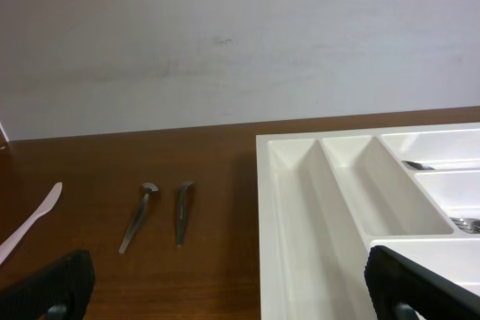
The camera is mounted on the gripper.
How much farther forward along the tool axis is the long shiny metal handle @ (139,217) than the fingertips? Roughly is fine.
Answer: About 23 centimeters, forward only.
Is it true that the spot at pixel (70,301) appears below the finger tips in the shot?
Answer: Yes.
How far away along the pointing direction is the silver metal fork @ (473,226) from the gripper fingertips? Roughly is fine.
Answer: Something like 18 centimeters.
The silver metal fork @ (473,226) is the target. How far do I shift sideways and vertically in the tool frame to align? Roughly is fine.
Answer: Aligning the claw with the silver metal fork @ (473,226) in the end effector's frame takes 26 centimeters to the right and 13 centimeters down.
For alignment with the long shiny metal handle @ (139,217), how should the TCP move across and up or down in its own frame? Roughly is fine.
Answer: Shift 12 centimeters to the left and 16 centimeters down.
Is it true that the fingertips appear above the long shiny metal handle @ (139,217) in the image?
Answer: No.
